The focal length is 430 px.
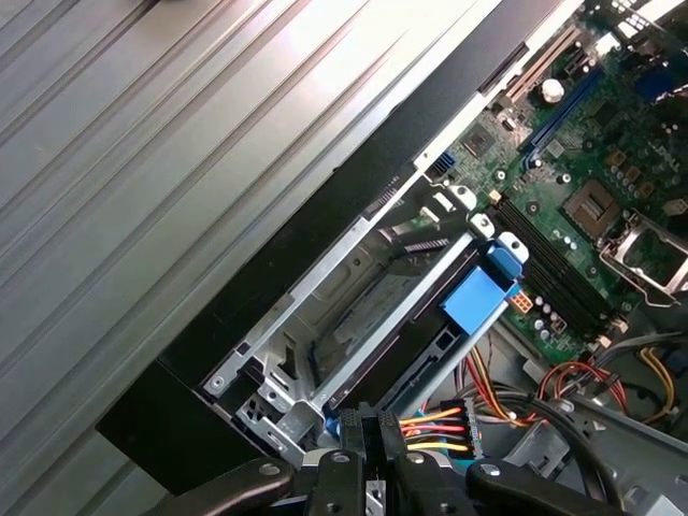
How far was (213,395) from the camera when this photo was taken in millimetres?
171

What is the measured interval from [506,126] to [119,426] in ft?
1.108

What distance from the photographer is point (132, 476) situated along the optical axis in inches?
12.90

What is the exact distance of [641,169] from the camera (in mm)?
364

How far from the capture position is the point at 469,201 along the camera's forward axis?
19.5cm

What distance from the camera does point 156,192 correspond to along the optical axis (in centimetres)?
33.2

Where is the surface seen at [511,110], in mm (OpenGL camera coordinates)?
(138, 127, -349)

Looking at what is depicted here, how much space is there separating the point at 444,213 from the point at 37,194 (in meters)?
0.304

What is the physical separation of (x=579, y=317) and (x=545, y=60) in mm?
212

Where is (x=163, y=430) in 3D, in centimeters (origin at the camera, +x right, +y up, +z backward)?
(-7.0, -6.4, -16.3)

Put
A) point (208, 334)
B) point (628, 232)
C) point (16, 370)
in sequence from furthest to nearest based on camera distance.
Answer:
point (628, 232)
point (16, 370)
point (208, 334)

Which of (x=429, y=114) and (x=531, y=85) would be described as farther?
(x=531, y=85)

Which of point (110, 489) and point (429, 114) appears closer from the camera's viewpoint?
point (429, 114)

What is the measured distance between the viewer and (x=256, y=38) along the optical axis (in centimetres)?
34.1

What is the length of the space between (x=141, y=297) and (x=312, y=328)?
13.6 cm

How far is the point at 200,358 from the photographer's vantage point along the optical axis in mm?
165

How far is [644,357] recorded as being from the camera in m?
0.329
